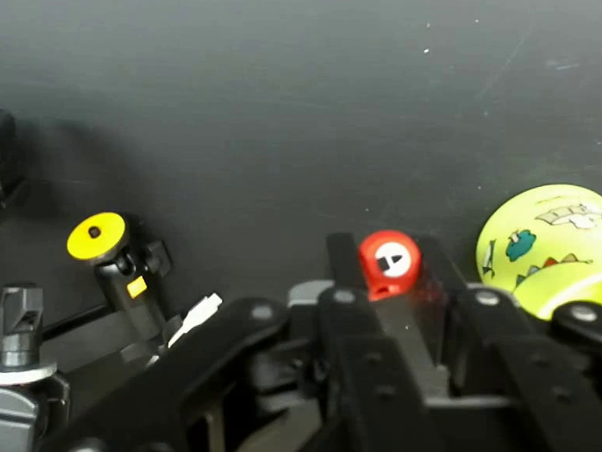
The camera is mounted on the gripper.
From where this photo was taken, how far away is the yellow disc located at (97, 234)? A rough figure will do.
0.32 m.

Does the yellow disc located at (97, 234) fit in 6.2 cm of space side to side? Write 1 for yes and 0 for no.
1

